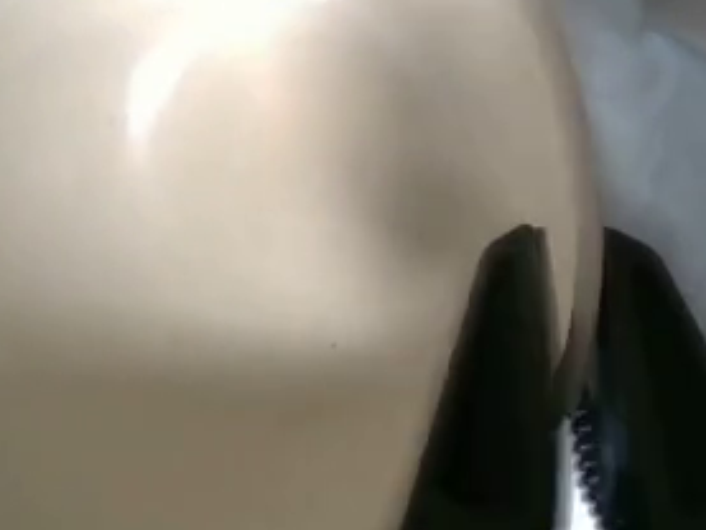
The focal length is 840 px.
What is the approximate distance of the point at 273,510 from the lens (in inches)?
6.77

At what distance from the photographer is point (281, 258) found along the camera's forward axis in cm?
19.2

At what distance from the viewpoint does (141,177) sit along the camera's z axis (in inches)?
7.75

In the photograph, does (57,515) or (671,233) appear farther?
(671,233)

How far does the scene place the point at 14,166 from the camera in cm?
19.0

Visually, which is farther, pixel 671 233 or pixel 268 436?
pixel 671 233

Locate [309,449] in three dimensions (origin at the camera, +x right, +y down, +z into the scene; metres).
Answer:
(-0.008, 0.039, 0.179)

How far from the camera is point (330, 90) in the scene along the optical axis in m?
0.181

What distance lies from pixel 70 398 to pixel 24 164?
5.0 centimetres

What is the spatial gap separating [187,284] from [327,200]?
0.038 meters

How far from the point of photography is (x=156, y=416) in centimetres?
18.8

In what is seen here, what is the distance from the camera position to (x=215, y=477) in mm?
180

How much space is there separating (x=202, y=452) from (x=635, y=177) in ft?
1.668

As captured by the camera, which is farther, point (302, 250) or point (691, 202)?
point (691, 202)

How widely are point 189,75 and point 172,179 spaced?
2.4 centimetres

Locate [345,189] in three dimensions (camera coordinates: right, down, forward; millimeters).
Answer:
(-1, -16, 185)

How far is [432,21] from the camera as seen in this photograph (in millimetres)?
158

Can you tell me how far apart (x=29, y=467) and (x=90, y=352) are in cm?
2.7

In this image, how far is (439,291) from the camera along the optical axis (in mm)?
175

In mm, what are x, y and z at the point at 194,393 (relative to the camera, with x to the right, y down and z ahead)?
(-34, 28, 191)
